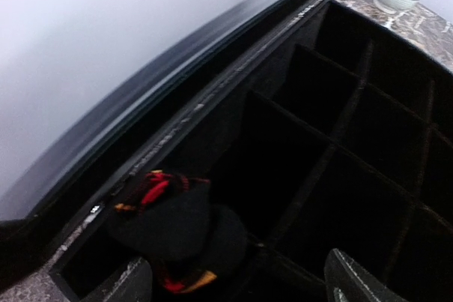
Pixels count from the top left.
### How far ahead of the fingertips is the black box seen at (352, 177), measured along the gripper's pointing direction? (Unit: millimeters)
77

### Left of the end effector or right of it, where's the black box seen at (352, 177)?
right

